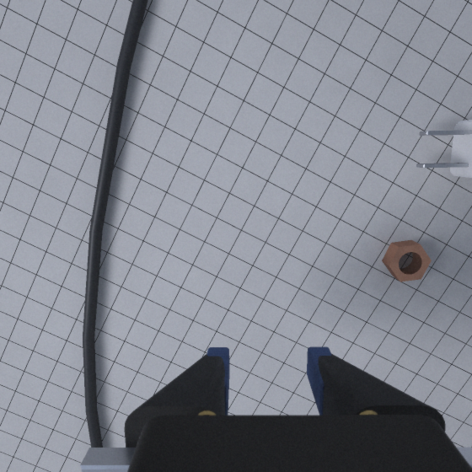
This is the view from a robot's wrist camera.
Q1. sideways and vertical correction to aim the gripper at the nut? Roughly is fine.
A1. 7 cm right; 2 cm up

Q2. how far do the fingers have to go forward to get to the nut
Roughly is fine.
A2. About 4 cm

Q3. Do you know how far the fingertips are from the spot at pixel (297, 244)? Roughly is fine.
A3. About 6 cm

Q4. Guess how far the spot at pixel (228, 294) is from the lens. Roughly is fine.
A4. About 17 cm

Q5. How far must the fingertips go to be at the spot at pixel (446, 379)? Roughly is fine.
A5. About 11 cm

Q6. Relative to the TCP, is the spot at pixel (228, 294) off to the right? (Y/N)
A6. N

